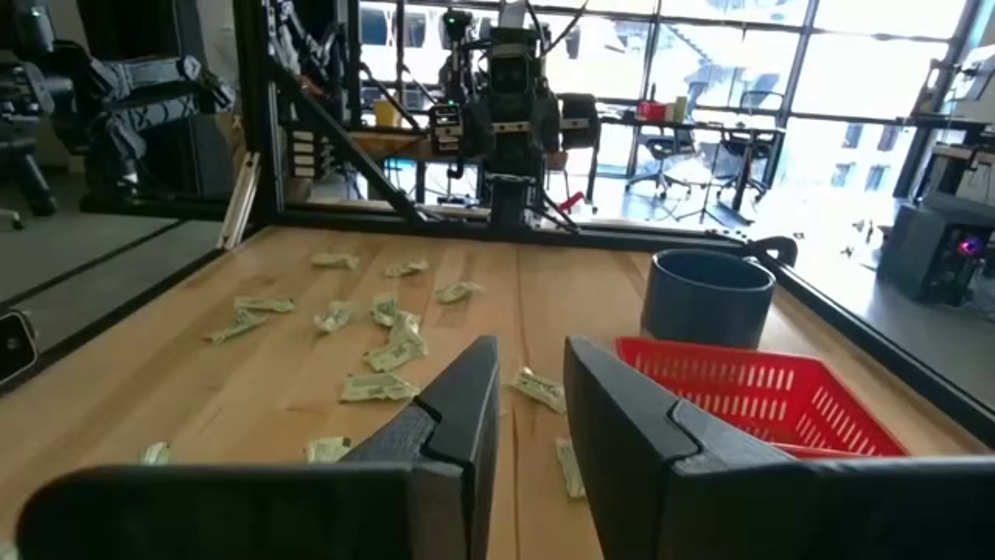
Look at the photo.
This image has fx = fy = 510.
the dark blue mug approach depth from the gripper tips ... 29 cm
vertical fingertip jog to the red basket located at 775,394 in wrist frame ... 16 cm down
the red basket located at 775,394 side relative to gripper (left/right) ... right
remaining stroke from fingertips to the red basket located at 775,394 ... 22 cm
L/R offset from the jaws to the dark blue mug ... 16 cm right
